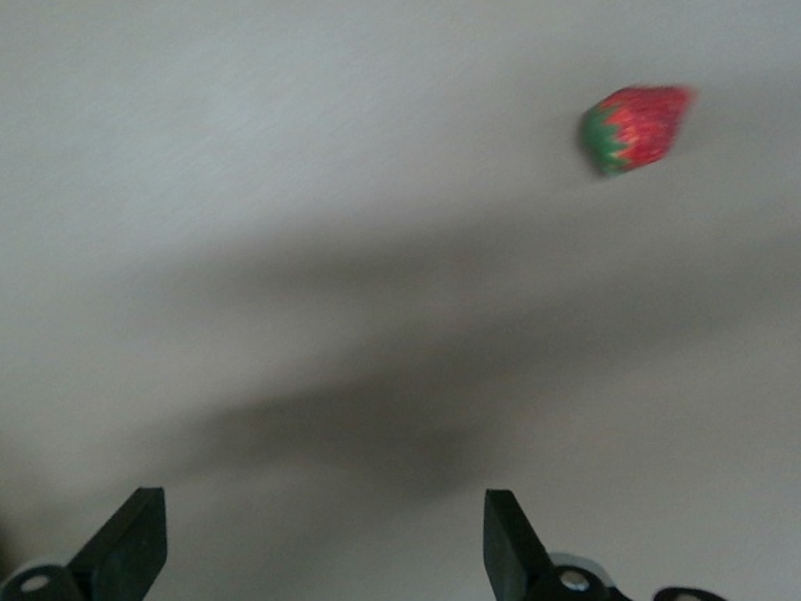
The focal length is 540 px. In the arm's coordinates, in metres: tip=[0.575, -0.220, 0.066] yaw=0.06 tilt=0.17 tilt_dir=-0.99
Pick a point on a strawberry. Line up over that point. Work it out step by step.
Strawberry: pixel (629, 130)
Where the gripper would land: (322, 401)
Error right in the image ≈ 0.121 m
Error up in the image ≈ 0.112 m
Image right, in the arm's axes = (cos(yaw), sin(yaw)) = (cos(0.06), sin(0.06)) = (0.998, 0.060)
Image up, in the arm's axes = (-sin(yaw), cos(yaw)) = (-0.060, 0.998)
Move = error right × image right + error up × image up = 0.121 × (0.998, 0.060) + 0.112 × (-0.060, 0.998) = (0.114, 0.119) m
Target = tip + move = (0.575, -0.220) + (0.114, 0.119) = (0.689, -0.101) m
Length of the move = √(0.114² + 0.119²) = 0.165 m
Already lined up (within 0.02 m)? 0.165 ≥ 0.02, so no
